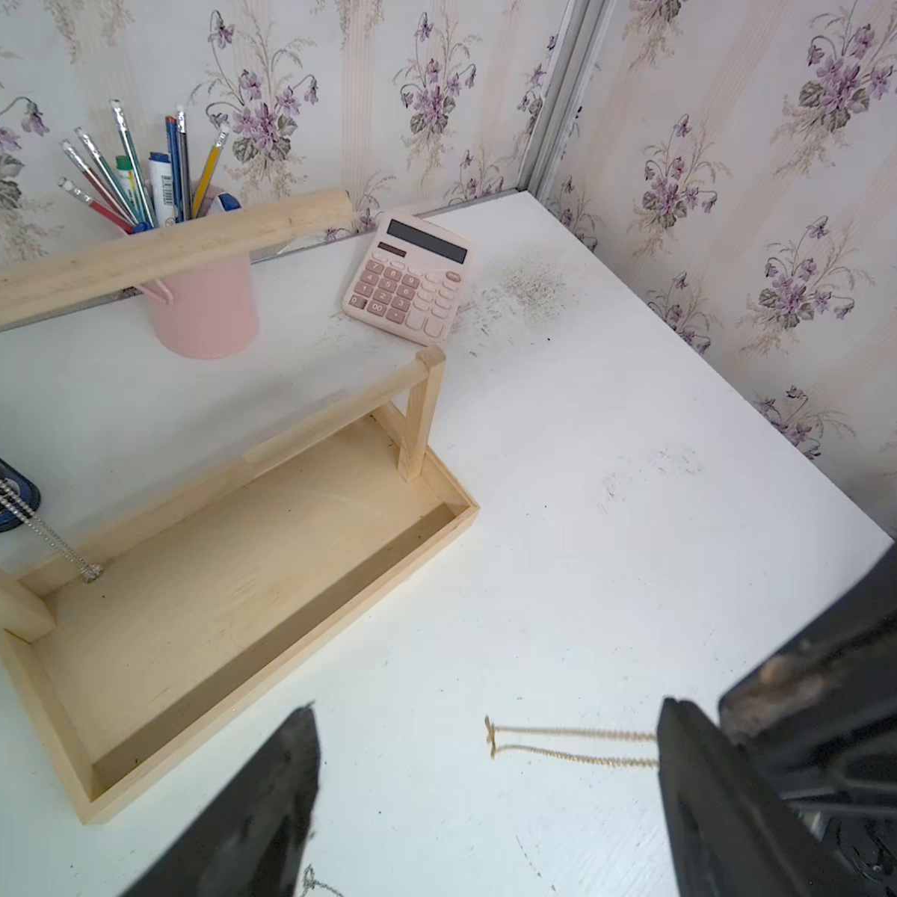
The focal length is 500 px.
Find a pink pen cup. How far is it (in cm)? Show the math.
Pixel: (200, 300)
Opposite edges: (154, 329), (252, 299)
Apparent span = sqrt((252 - 154)^2 + (329 - 299)^2) = 102 px
Physical span ≈ 8.8 cm
Distance from the camera = focal length * physical span / apparent span = 500 * 8.8 / 102 = 43.1 cm
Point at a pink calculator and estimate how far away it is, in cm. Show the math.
Pixel: (410, 285)
Opposite edges: (363, 259), (462, 299)
Apparent span = sqrt((462 - 363)^2 + (299 - 259)^2) = 107 px
Physical span ≈ 12.1 cm
Distance from the camera = focal length * physical span / apparent span = 500 * 12.1 / 107 = 56.5 cm
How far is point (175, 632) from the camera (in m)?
0.353
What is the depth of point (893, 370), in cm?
60.2
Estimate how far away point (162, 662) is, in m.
0.342
